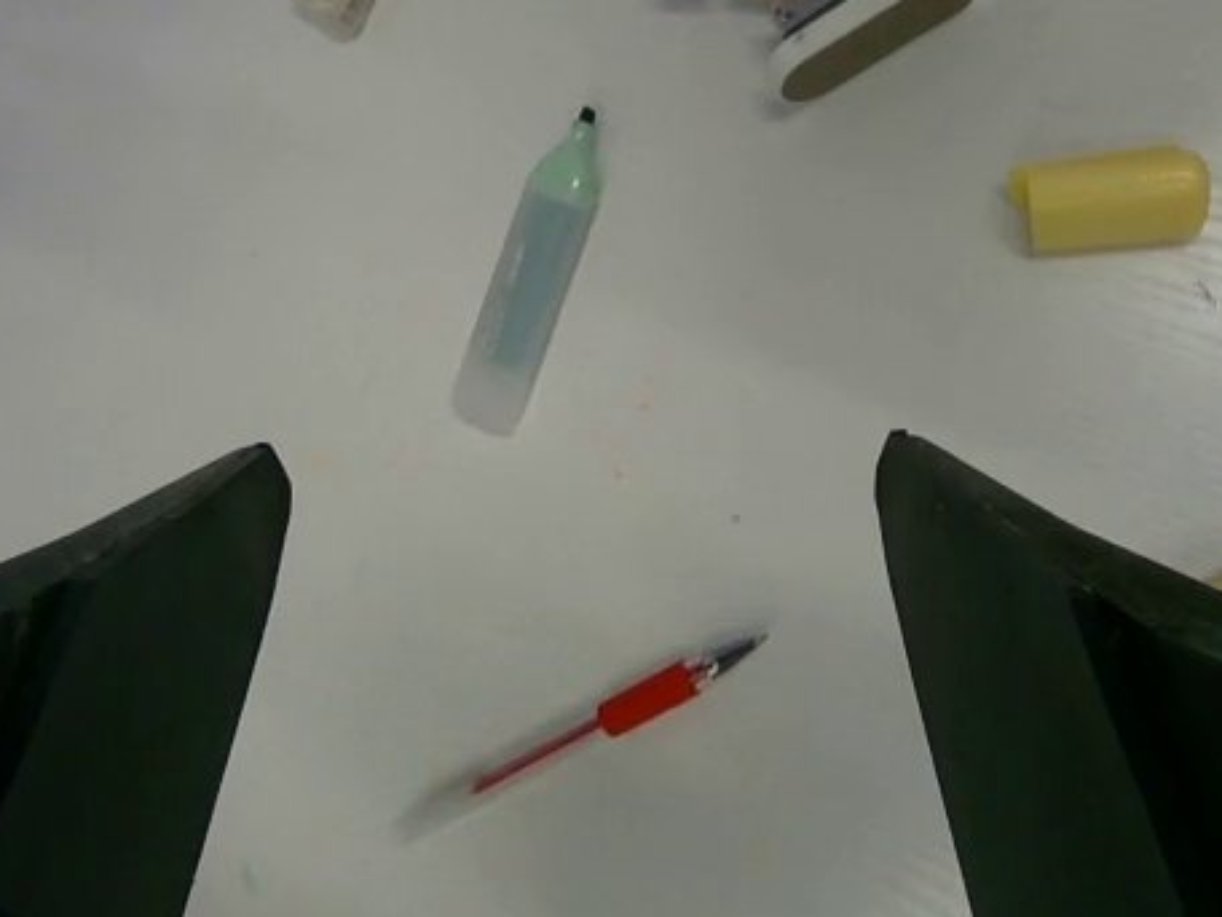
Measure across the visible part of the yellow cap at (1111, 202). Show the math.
Real span ~ 2.4 cm
Endpoints: (1105, 153), (1117, 248)
Span in the image = sqrt((1117 - 1105)**2 + (248 - 153)**2) = 96 px
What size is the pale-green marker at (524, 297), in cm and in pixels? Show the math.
Real span ~ 10.4 cm
Endpoints: (479, 424), (592, 112)
Span in the image = sqrt((592 - 479)**2 + (424 - 112)**2) = 332 px
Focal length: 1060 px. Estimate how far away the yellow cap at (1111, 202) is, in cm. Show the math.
Depth = focal length * real span / span in the image = 1060 * 2.4 / 96 = 26.5 cm
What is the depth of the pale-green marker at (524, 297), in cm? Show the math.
Depth = focal length * real span / span in the image = 1060 * 10.4 / 332 = 33.2 cm
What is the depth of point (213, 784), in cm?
12.1
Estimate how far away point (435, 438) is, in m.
0.34
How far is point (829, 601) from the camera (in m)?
0.28
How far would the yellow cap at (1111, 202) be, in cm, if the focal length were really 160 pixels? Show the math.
Depth = focal length * real span / span in the image = 160 * 2.4 / 96 = 4.0 cm
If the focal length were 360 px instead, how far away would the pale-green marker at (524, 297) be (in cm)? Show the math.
Depth = focal length * real span / span in the image = 360 * 10.4 / 332 = 11.3 cm
